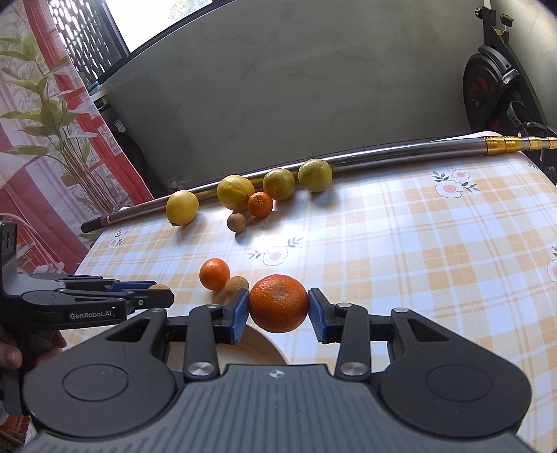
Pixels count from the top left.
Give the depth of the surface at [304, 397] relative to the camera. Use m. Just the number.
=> 0.047
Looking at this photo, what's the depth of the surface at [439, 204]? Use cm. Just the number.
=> 26.5
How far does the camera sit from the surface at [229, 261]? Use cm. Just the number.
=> 32.6
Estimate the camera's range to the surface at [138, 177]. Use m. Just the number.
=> 0.985
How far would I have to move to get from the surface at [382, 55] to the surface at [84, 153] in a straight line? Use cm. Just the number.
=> 135.7
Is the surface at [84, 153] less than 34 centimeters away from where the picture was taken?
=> No
